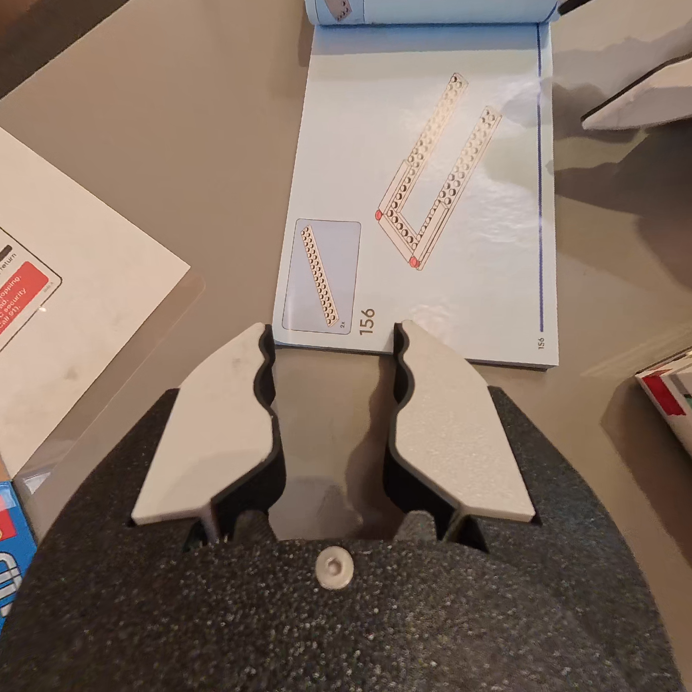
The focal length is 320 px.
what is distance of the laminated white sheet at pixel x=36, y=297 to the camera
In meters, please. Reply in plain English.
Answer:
I'd estimate 0.165 m.
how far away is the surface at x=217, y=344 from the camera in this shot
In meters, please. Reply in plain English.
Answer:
It's 0.155 m away.
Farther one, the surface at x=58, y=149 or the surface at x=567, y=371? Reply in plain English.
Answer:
The surface at x=58, y=149 is further.
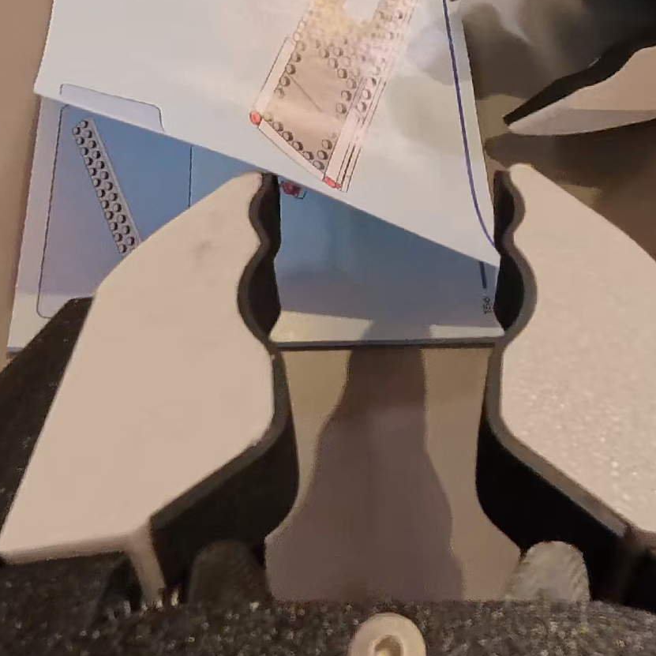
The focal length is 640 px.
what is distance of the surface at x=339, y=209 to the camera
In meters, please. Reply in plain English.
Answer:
I'd estimate 0.180 m.
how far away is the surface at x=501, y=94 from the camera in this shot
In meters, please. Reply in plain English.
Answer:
It's 0.208 m away.
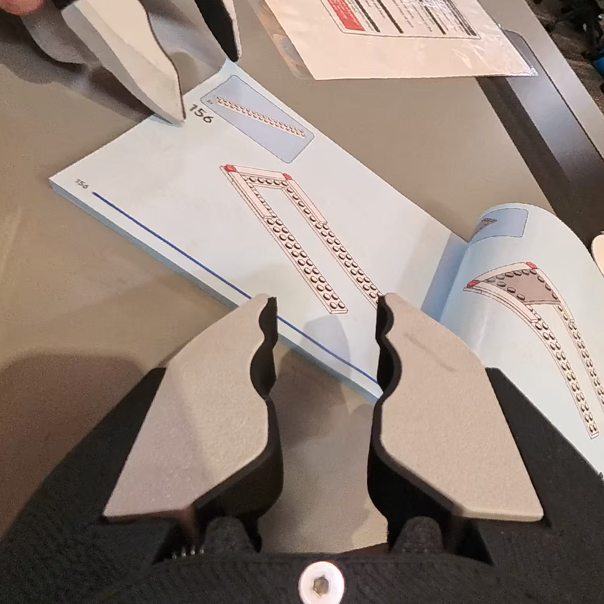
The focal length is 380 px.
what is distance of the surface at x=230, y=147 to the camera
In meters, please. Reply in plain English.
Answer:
I'd estimate 0.207 m.
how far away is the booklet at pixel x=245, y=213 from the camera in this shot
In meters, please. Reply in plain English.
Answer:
It's 0.191 m away.
